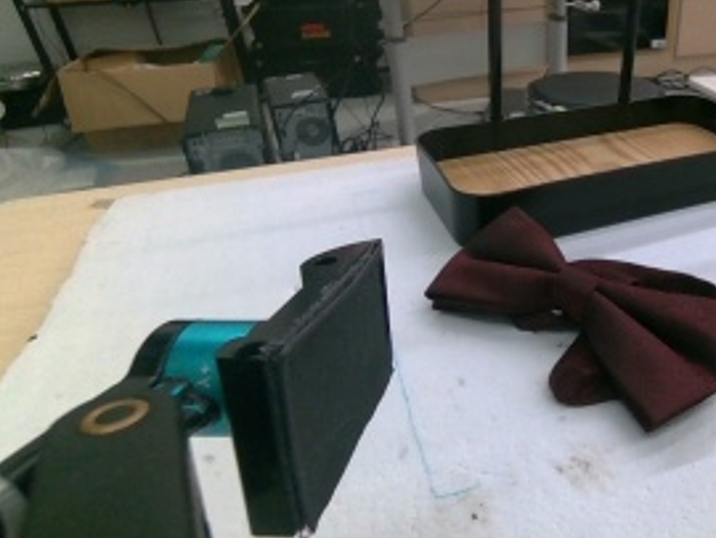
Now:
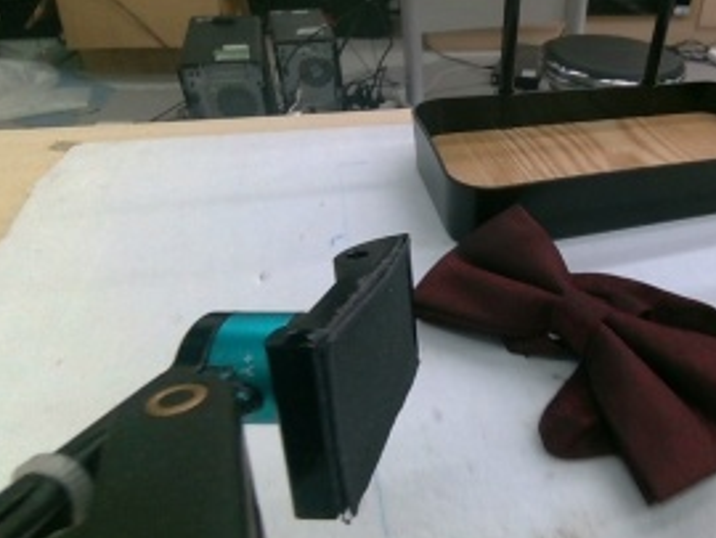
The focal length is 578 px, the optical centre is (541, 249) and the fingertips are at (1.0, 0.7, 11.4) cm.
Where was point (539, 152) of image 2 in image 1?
[530, 167]
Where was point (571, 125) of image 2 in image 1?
[557, 144]
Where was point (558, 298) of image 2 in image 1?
[556, 275]
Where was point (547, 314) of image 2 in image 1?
[548, 290]
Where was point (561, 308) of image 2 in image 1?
[559, 283]
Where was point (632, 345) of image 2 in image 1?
[621, 306]
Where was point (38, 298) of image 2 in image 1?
[107, 320]
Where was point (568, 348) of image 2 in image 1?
[569, 319]
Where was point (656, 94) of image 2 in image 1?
[631, 109]
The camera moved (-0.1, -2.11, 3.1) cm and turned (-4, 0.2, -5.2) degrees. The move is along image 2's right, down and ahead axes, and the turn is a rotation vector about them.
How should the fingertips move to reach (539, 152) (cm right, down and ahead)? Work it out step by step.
Match in image 1: (530, 167)
Lens distortion: small
With the camera's turn undone = (530, 167) rotated by (4, -0.2, 5.2) degrees = (537, 125)
Parallax in y = 125 - 152 = -27 px
Pixels from centre = 125 - 249 = -124 px
Depth = (focal length * move down - pixels from centre * move ahead) / parallax = (578 * (-2.11) - (-124) * 3.1) / (-27) = (-1219.58 - (-384.4)) / (-27) = -835.18 / (-27) = 30.9 cm
Right of the camera = (x - centre x) * depth / focal length = (539 - 541) * 30.9 / 578 = -0.1 cm
Down from the camera = (y - centre y) * depth / focal length = (152 - 249) * 30.9 / 578 = -5.2 cm
Offset = (right, down, depth) - fingertips = (-0.1, -5.2, 30.9) - (1.0, 0.7, 11.4) = (-1.1, -5.9, 19.5) cm
Would the fingertips close on that exact spot? no
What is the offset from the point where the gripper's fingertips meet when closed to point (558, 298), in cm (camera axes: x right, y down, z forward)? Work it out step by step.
Match in image 1: (556, 275)
Lens distortion: small
With the camera's turn undone = (556, 275) rotated by (4, -0.2, 5.2) degrees = (553, 236)
Parallax in y = 236 - 298 = -62 px
Pixels from centre = 236 - 249 = -13 px
Depth = (focal length * move down - pixels from centre * move ahead) / parallax = (578 * (-2.11) - (-13) * 3.1) / (-62) = (-1219.58 - (-40.3)) / (-62) = -1179.28 / (-62) = 19.0 cm
Right of the camera = (x - centre x) * depth / focal length = (558 - 541) * 19.0 / 578 = 0.6 cm
Down from the camera = (y - centre y) * depth / focal length = (298 - 249) * 19.0 / 578 = 1.6 cm
Offset = (right, down, depth) - fingertips = (0.6, 1.6, 19.0) - (1.0, 0.7, 11.4) = (-0.4, 0.9, 7.6) cm
Would the fingertips close on that exact spot? no
